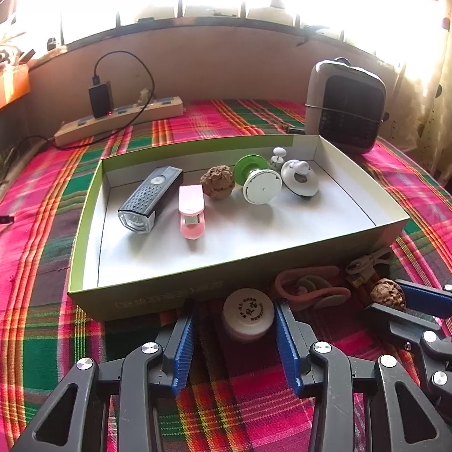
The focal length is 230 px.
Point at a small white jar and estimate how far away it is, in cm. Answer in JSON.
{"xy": [247, 314], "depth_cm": 10.8}
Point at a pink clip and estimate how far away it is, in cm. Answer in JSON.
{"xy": [192, 211], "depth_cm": 14.2}
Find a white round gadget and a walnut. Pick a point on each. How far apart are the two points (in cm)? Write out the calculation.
White round gadget: pixel (300, 177), depth ≈ 19.1 cm
Walnut: pixel (217, 182), depth ≈ 17.0 cm
Gap in the image plane ≈ 7.4 cm
Depth gap = 19.1 − 17.0 = 2.1 cm
Straight-line distance = √(gap in the image plane² + depth gap²) = √(7.4² + 2.1²) = 7.7 cm
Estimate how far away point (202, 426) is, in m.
0.08
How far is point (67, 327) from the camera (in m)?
0.11
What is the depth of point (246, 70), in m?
0.41
